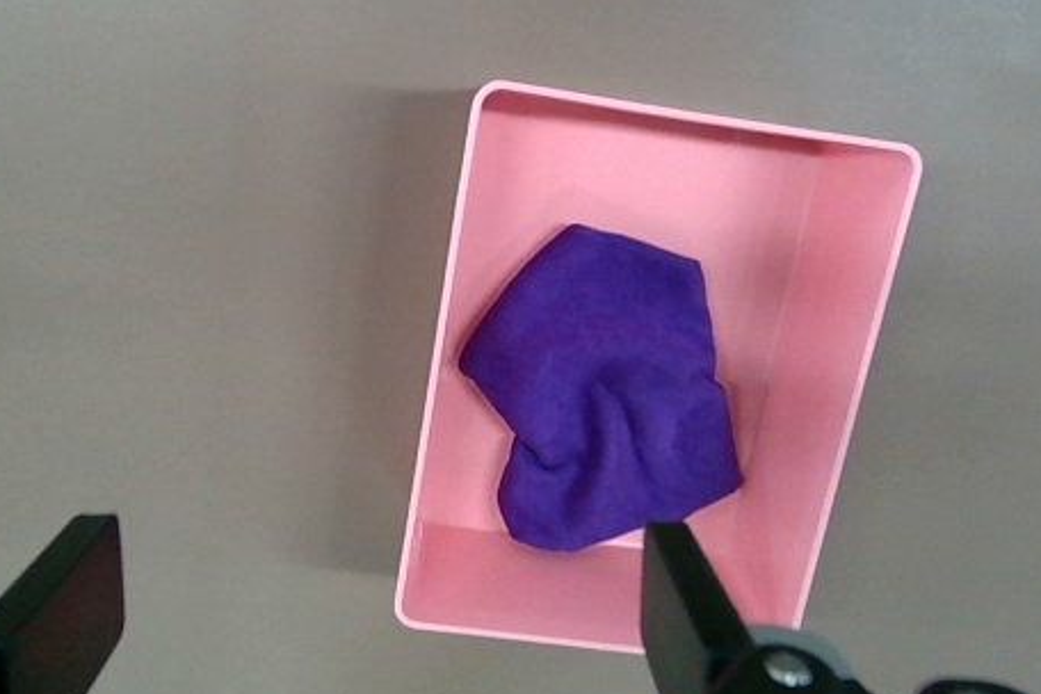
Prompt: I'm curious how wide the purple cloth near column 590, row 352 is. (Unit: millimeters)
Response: 145 mm

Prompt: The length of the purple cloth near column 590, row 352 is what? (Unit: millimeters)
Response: 204 mm

